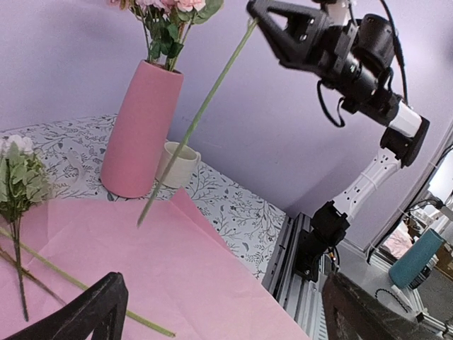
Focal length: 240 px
**Question:** Which way should the vase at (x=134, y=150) be pushed to move it toward the middle of the photo, left or right?
**Answer:** right

**Question:** If one arm comes in from the left edge of the photo and another from the right, which arm is nearer to the vase, right or left?
**Answer:** left

